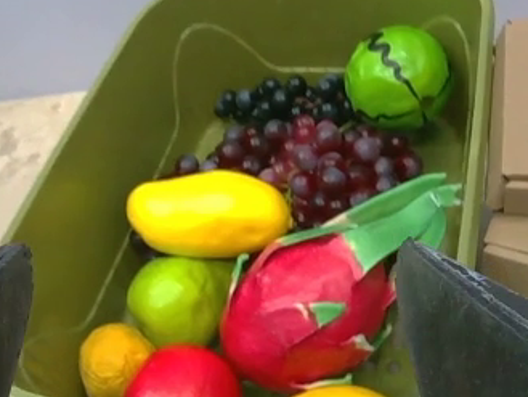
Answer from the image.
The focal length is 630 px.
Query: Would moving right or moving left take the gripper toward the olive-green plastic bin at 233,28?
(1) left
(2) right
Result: (2) right
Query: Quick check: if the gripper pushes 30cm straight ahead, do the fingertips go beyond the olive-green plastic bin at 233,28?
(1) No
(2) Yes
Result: (1) No
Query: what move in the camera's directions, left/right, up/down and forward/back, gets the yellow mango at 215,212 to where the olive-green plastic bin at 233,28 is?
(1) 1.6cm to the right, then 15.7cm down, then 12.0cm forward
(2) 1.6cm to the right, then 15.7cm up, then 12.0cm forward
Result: (2) 1.6cm to the right, then 15.7cm up, then 12.0cm forward
